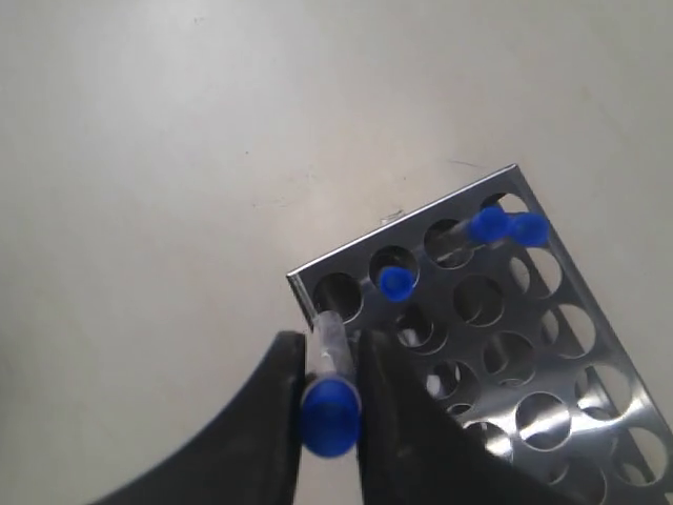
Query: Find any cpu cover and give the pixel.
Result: Cpu cover not visible.
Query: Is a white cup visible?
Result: No.
Query: Locate a blue-capped tube with one point.
Result: <328, 415>
